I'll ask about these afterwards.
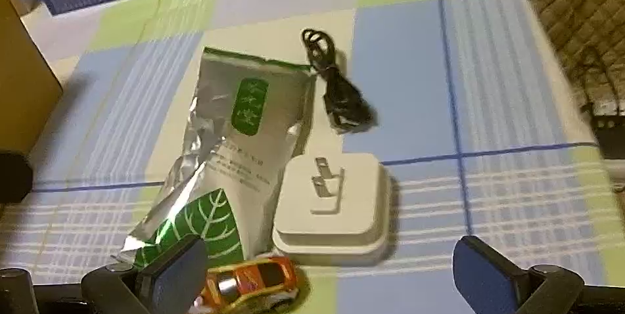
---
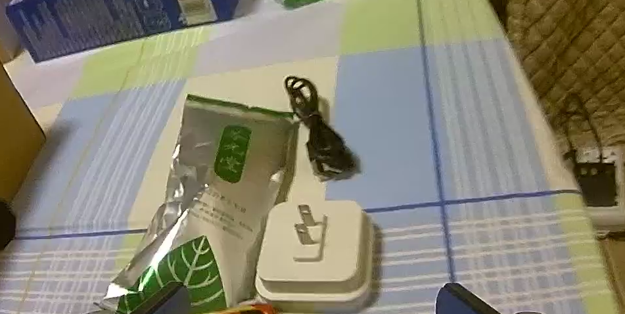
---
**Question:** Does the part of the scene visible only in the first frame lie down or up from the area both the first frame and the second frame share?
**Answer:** down

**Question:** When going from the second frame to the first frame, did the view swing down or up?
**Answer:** down

